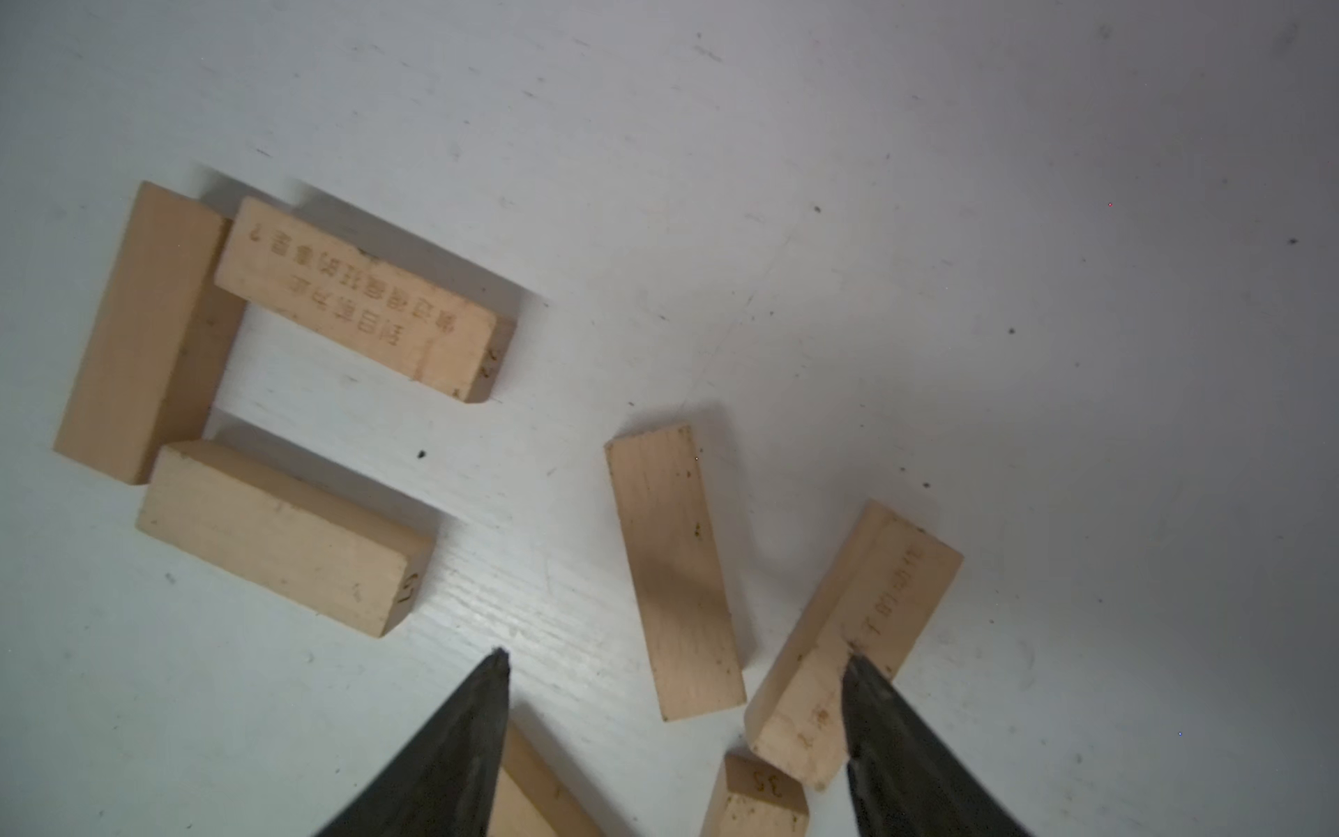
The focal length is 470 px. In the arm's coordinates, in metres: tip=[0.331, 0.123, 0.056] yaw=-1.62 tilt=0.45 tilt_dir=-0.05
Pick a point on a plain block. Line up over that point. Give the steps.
Plain block: pixel (886, 582)
Where the gripper would land: (669, 608)
Offset right in the picture ≈ 0.059 m
Offset up in the picture ≈ 0.009 m
Picture right, in the arm's axes = (cos(yaw), sin(yaw)) = (cos(-1.62), sin(-1.62)) = (-0.049, -0.999)
Picture up, in the arm's axes = (-sin(yaw), cos(yaw)) = (0.999, -0.049)
Move = offset right · picture right + offset up · picture up = 0.059 · (-0.049, -0.999) + 0.009 · (0.999, -0.049) = (0.006, -0.059) m
Goal = tip + move = (0.331, 0.123) + (0.006, -0.059) = (0.337, 0.064) m
Distance to move = √(0.006² + (-0.059)²) = 0.059 m
Lined up to begin with (within 0.02 m)? 0.059 ≥ 0.02, so no
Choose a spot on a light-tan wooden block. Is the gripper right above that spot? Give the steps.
Light-tan wooden block: pixel (234, 513)
Where the gripper would land: (669, 608)
Offset right in the picture ≈ -0.119 m
Offset up in the picture ≈ 0.025 m
Picture right, in the arm's axes = (cos(yaw), sin(yaw)) = (cos(-1.62), sin(-1.62)) = (-0.049, -0.999)
Picture up, in the arm's axes = (-sin(yaw), cos(yaw)) = (0.999, -0.049)
Move = offset right · picture right + offset up · picture up = -0.119 · (-0.049, -0.999) + 0.025 · (0.999, -0.049) = (0.031, 0.118) m
Goal = tip + move = (0.331, 0.123) + (0.031, 0.118) = (0.362, 0.241) m
Distance to move = √(0.031² + 0.118²) = 0.122 m
Lined up (within 0.02 m)? 0.122 ≥ 0.02, so no
